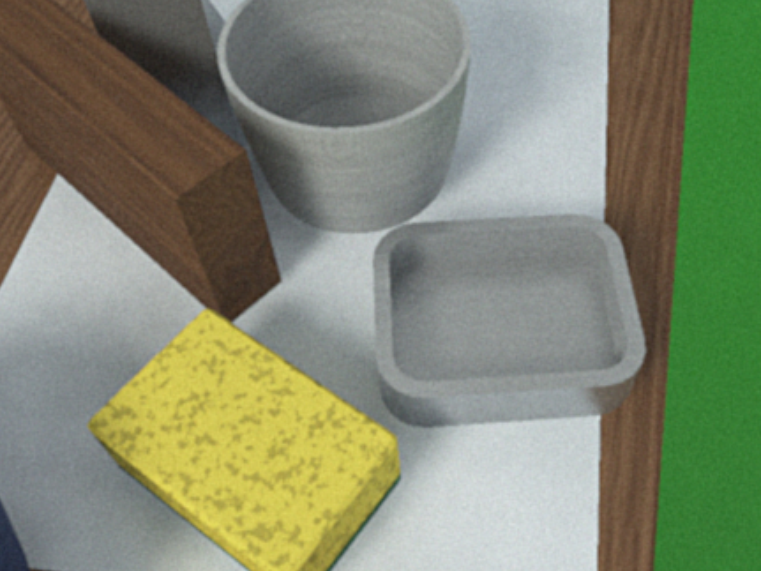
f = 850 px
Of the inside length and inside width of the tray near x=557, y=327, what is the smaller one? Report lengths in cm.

7.3 cm

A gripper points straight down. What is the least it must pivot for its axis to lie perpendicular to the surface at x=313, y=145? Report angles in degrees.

88°

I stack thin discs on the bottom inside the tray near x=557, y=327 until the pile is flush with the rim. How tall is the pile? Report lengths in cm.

2.2 cm

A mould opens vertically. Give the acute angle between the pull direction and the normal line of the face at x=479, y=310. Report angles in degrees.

0°

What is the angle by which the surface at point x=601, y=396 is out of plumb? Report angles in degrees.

0°

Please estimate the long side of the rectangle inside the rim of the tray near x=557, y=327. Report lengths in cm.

9.7 cm

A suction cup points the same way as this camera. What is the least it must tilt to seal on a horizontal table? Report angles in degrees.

33°

